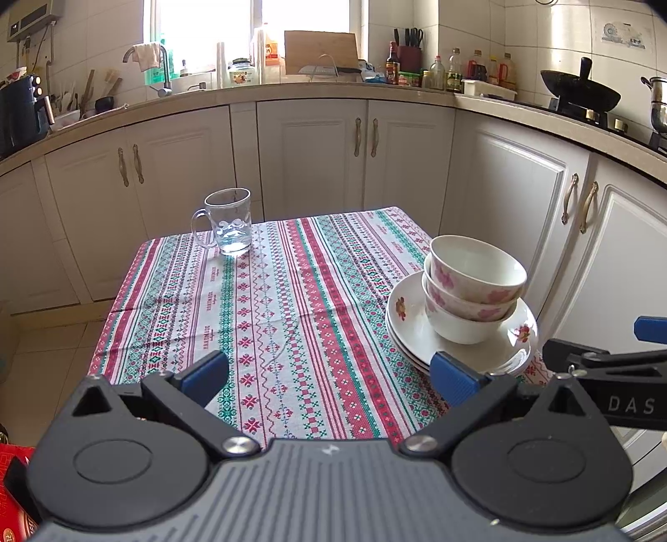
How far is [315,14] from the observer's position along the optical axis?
1.13 metres

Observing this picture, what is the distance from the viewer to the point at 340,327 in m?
0.37

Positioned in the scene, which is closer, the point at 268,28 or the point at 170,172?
the point at 170,172

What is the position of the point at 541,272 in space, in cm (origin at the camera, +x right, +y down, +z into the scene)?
(63.1, -2.5, 77.4)

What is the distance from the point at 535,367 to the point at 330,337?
0.26 metres

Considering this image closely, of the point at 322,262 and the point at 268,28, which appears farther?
the point at 268,28

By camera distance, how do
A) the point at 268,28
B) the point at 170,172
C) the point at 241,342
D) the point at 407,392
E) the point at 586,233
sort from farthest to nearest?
the point at 268,28, the point at 170,172, the point at 586,233, the point at 241,342, the point at 407,392

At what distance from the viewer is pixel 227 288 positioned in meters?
0.44

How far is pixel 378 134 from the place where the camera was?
1.02 m

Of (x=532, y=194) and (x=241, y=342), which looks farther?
(x=532, y=194)

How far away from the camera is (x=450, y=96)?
938mm

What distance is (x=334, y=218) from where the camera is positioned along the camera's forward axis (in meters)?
0.62

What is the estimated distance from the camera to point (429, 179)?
1171 millimetres

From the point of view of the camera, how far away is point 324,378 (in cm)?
31.3

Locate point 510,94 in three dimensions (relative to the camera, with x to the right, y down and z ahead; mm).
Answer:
(798, -829, 1027)

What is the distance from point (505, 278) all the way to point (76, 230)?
4.365 ft

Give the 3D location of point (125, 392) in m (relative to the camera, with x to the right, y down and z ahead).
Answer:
(-0.066, 0.036, 0.079)

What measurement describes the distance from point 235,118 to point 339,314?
0.81m

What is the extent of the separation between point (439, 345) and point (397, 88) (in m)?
0.93

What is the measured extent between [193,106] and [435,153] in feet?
2.96

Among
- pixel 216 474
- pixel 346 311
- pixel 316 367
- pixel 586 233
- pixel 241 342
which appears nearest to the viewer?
pixel 216 474

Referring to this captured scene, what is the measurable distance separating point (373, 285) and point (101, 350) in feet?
1.30

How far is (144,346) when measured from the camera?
0.34 m
